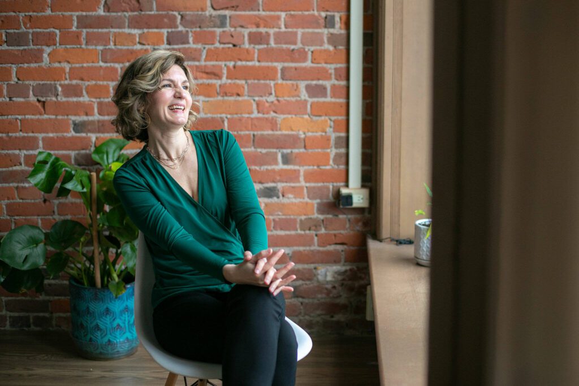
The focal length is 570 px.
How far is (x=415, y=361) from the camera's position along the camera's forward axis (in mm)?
1507

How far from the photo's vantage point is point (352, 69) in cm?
275

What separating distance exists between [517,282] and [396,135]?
2483 mm

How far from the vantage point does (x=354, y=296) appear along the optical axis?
2941mm

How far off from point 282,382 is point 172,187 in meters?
0.72

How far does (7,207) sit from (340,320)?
5.90ft

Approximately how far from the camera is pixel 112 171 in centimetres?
257

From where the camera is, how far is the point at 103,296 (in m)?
2.62

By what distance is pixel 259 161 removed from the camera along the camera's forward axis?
2852mm

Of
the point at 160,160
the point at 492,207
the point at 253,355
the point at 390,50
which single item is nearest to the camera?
the point at 492,207

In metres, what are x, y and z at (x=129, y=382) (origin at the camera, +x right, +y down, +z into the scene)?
(-0.69, 0.82, 2.47)

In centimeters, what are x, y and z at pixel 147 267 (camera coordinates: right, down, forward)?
(-48, 25, 194)

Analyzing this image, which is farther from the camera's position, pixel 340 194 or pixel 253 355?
pixel 340 194

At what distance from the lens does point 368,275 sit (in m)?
2.92

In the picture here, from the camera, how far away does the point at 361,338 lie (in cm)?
295

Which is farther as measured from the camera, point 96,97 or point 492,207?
point 96,97

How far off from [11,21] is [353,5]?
1651 mm

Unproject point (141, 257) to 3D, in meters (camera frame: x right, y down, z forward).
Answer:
(-0.50, 0.22, 1.92)

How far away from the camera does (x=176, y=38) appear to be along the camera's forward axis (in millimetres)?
2766

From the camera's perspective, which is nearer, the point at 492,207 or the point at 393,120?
the point at 492,207

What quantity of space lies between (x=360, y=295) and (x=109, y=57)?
5.68 ft

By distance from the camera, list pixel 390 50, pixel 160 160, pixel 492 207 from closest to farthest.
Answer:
1. pixel 492 207
2. pixel 160 160
3. pixel 390 50

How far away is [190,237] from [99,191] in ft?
3.37
